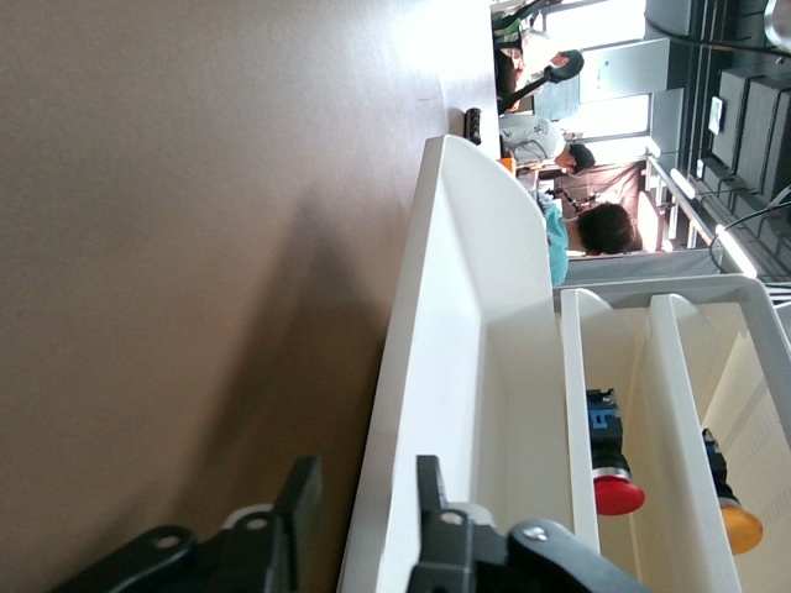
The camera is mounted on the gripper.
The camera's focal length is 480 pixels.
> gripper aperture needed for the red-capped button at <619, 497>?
3.0 cm
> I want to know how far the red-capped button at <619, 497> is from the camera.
29.2 cm
